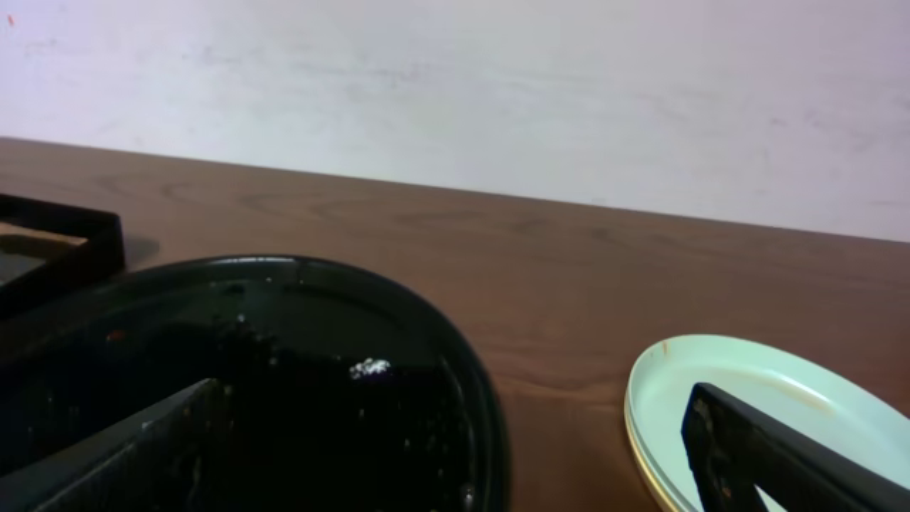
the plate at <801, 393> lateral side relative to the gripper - Right
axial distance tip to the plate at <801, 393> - 18.0 cm
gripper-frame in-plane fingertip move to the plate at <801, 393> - Right: 24.4 cm / down: 15.0 cm
